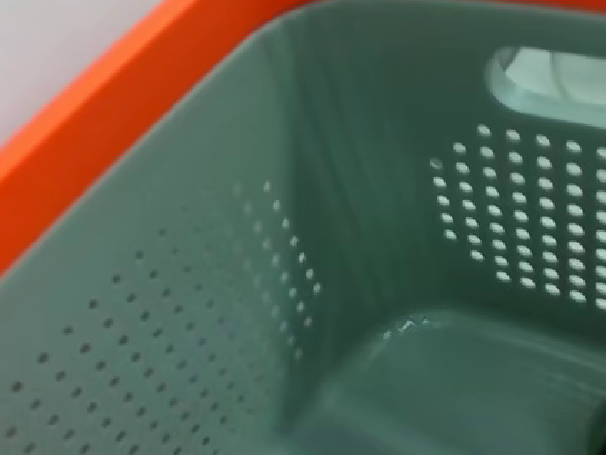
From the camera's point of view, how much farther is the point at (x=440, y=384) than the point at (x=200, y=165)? 9.0 centimeters
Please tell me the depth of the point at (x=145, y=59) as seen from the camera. 24.0 centimeters
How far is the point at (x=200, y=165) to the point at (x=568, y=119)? 11.3 centimeters
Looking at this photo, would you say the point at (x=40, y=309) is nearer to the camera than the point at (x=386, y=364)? Yes
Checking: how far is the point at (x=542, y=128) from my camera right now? 27.1 centimeters
